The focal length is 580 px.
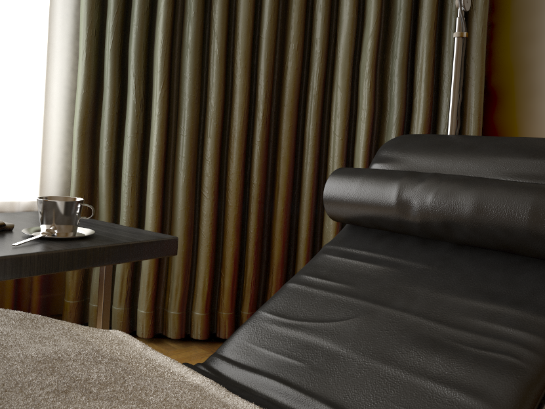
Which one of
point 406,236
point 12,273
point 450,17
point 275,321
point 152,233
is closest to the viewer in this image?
point 12,273

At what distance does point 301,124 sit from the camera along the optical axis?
2242 mm

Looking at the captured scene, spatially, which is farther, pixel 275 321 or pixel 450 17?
pixel 450 17

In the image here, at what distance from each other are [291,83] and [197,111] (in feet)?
1.20

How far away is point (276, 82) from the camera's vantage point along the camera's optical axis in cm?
220

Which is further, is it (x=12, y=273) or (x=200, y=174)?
(x=200, y=174)

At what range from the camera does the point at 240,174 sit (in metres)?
2.14

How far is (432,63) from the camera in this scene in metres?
2.08

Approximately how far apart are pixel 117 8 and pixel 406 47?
1.06 meters

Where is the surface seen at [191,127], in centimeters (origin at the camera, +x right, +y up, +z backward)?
(-29, 28, -208)

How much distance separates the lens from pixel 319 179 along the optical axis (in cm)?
225

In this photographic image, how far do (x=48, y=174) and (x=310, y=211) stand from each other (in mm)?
990

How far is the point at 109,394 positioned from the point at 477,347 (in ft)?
2.04

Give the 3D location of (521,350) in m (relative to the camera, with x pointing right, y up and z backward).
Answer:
(0.38, -0.22, -0.92)

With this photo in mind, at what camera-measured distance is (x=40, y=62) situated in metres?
2.11

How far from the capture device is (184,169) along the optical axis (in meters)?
2.09

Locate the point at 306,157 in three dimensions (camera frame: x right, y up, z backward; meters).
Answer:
(0.13, 0.18, -2.19)

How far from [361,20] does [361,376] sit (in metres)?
1.56

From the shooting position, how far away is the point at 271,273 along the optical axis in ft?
7.33

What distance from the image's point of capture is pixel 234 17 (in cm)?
214

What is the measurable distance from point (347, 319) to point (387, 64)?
1287 millimetres

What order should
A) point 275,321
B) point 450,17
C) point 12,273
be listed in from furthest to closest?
point 450,17 > point 275,321 > point 12,273

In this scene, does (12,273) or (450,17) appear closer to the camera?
(12,273)
